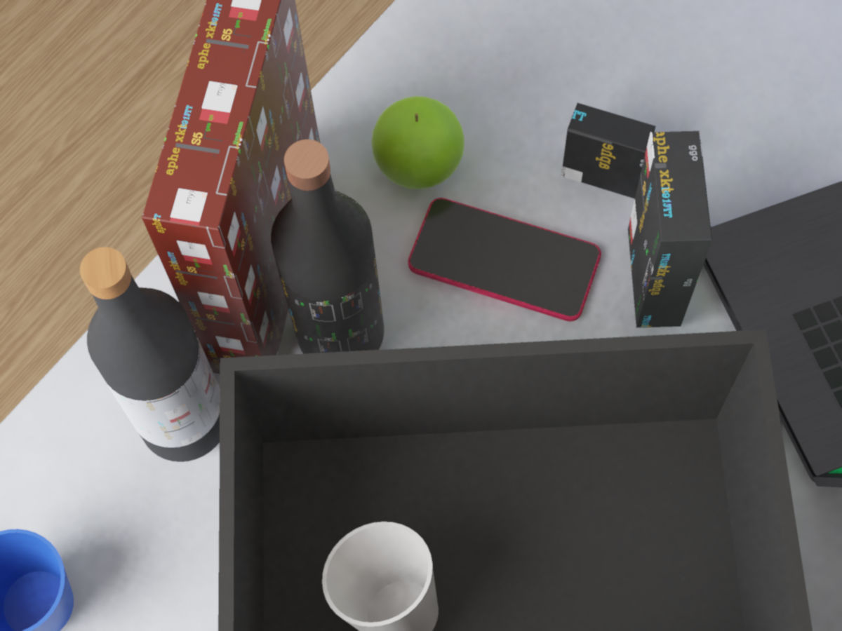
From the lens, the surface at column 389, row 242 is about 1.28 m away.
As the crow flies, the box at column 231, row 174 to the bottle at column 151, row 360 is 0.15 m.
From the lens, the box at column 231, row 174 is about 0.98 m away.
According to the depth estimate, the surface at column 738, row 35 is 1.36 m from the camera.
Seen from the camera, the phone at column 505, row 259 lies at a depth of 1.26 m.
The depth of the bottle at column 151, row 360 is 1.02 m.
